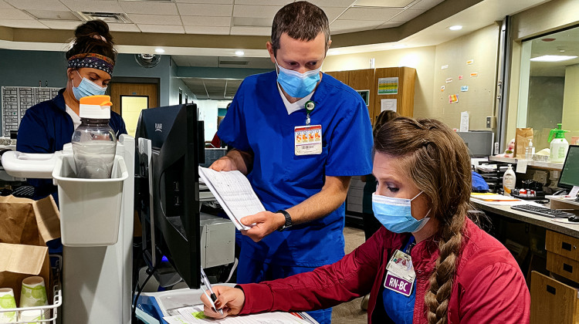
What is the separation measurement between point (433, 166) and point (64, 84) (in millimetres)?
8748

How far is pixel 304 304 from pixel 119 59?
27.9 ft

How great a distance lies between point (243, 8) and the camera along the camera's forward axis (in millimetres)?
5531

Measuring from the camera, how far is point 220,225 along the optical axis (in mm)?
2879

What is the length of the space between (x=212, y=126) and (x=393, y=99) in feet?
34.2

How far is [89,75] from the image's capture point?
178 centimetres

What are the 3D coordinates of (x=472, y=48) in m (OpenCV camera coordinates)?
(2.18, -1.35, 5.40)

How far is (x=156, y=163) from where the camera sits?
912 millimetres

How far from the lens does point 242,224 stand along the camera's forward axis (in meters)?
1.07

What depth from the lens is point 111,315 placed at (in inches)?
31.1

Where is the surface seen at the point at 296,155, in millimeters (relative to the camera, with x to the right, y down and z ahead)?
(20, -20, 1390)

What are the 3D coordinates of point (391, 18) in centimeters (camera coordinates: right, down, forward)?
(130, -185, 582)

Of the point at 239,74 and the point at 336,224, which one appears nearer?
the point at 336,224

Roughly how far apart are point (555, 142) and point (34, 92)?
834 cm

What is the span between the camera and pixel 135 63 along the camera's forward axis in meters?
8.77

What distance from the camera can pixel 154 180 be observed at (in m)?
0.92

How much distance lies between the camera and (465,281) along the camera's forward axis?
0.97 m

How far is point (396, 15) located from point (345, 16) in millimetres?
636

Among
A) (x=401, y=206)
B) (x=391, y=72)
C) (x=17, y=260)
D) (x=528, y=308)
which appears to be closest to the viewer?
(x=17, y=260)

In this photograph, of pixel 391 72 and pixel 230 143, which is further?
pixel 391 72

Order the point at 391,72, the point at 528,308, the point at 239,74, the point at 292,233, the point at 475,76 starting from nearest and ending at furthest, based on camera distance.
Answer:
the point at 528,308, the point at 292,233, the point at 475,76, the point at 391,72, the point at 239,74

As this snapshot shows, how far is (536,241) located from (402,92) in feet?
10.1

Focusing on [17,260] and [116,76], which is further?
[116,76]
